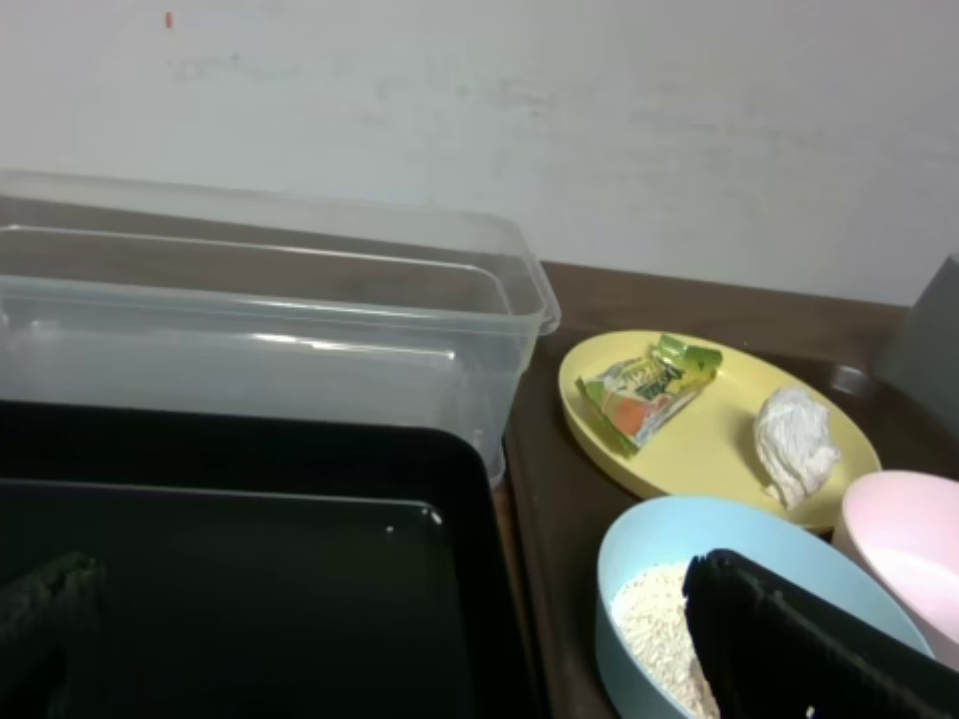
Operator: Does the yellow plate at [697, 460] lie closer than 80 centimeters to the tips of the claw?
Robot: Yes
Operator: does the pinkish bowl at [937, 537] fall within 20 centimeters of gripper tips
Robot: No
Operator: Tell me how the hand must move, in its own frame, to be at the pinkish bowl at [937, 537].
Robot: Right by 26.2 centimeters, down by 14.2 centimeters and forward by 17.2 centimeters
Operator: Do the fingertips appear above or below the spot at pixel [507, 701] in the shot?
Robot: Above
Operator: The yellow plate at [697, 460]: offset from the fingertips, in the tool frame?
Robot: Right by 17.5 centimeters, down by 14.7 centimeters and forward by 24.3 centimeters
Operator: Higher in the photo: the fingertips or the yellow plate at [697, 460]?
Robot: The yellow plate at [697, 460]
